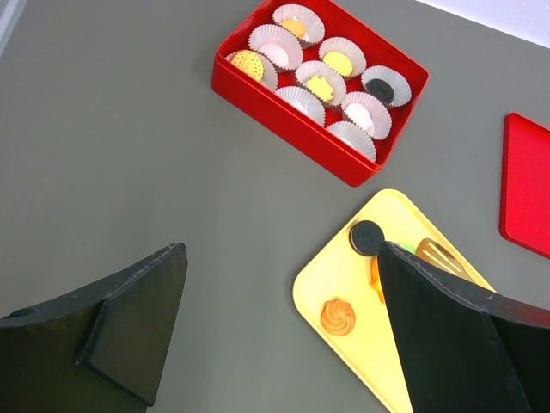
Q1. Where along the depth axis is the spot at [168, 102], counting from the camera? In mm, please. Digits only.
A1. 422

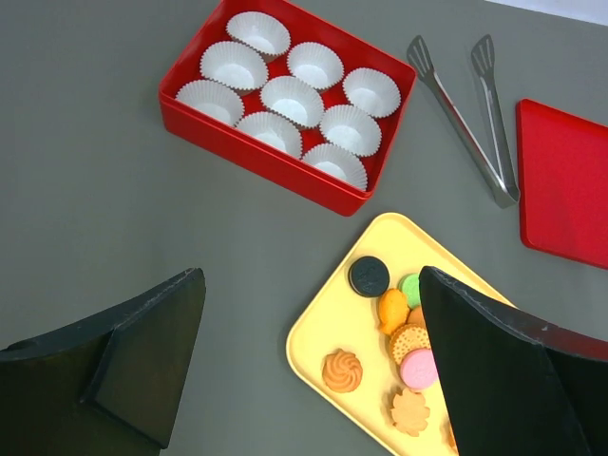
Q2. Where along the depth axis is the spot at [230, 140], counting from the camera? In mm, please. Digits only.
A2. 388

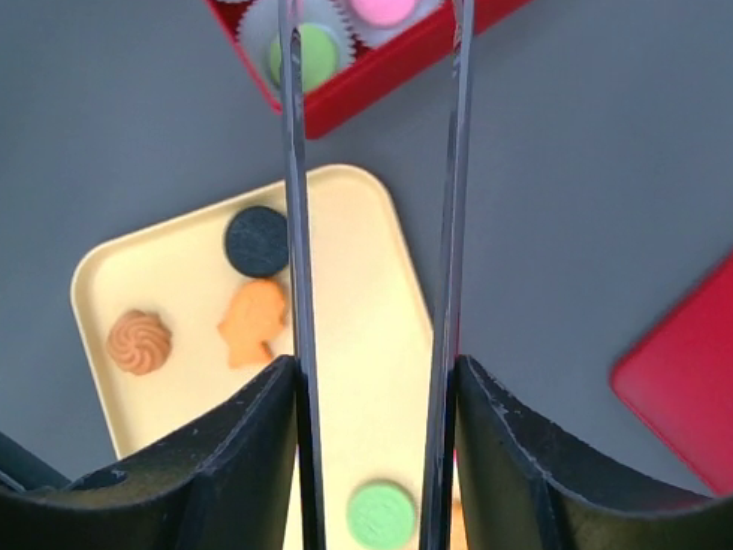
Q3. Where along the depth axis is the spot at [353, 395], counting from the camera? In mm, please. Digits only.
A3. 376

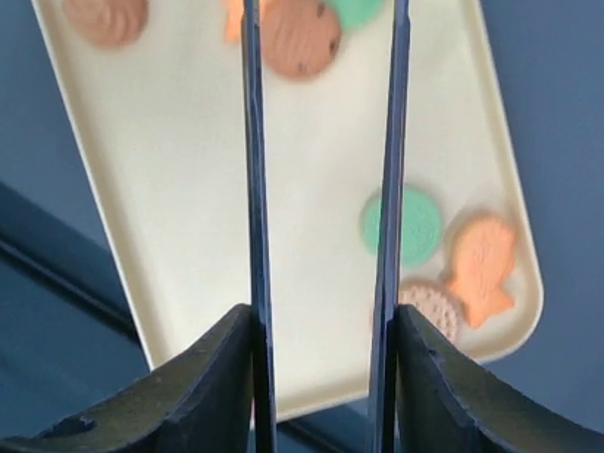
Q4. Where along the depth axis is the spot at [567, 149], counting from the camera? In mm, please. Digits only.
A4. 317

